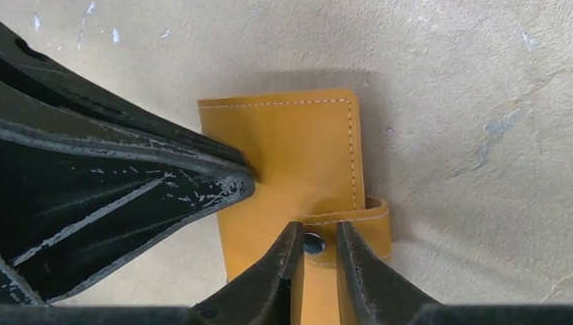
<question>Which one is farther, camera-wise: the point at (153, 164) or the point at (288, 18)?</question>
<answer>the point at (288, 18)</answer>
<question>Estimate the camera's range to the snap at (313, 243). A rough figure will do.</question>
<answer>It's 16 centimeters away.</answer>
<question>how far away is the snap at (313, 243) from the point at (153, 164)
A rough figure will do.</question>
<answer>That's roughly 6 centimeters.</answer>
